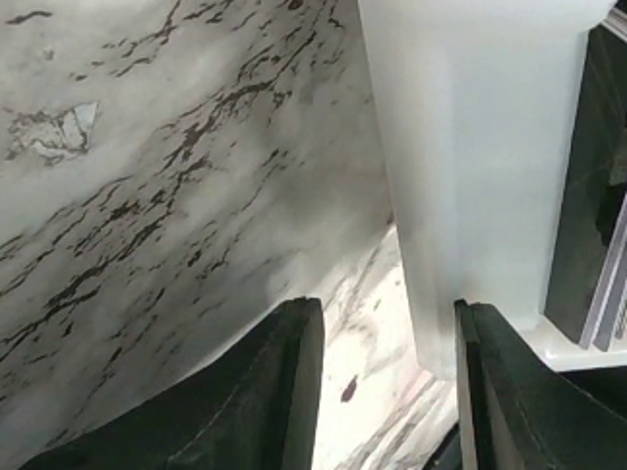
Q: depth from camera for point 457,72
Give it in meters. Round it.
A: It's roughly 0.10 meters from the lens.
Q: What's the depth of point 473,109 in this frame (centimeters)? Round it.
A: 10 centimeters.
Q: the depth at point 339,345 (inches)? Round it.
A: Around 8 inches.
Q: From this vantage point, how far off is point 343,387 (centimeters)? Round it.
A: Around 21 centimeters.
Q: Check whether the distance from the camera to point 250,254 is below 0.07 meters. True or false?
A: false
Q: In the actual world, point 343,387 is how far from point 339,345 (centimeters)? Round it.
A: Best guess: 2 centimeters.
